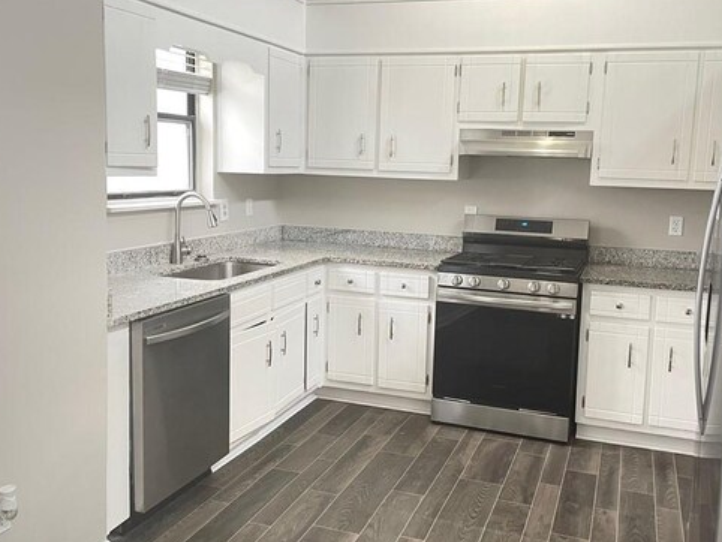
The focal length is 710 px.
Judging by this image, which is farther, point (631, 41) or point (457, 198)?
point (457, 198)

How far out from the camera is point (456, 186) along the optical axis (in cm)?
462

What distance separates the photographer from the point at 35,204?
7.49 ft

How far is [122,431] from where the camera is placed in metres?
2.79

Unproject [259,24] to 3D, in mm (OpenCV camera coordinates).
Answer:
(-576, -1406, 4050)

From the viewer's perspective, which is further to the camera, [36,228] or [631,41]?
[631,41]

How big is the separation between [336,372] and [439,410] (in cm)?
70

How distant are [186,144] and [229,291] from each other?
1256mm

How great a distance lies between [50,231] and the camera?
7.69 ft

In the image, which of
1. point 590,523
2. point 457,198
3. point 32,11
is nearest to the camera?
point 32,11

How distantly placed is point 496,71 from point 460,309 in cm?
142

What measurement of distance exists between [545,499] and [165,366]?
182cm

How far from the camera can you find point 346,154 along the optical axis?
4586 millimetres

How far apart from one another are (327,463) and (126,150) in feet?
5.93

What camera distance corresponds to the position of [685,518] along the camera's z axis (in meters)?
3.13

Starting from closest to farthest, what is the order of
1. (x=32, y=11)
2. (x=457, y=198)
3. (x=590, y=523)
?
1. (x=32, y=11)
2. (x=590, y=523)
3. (x=457, y=198)

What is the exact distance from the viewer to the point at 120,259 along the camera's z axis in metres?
3.54

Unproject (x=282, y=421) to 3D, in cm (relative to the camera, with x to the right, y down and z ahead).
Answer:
(-46, 87, 420)

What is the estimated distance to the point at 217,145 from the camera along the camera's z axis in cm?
427

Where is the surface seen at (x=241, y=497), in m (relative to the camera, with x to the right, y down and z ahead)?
(-0.53, 1.02, 3.27)

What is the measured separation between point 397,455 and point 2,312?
2.20 meters

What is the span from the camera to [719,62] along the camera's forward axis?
372 cm
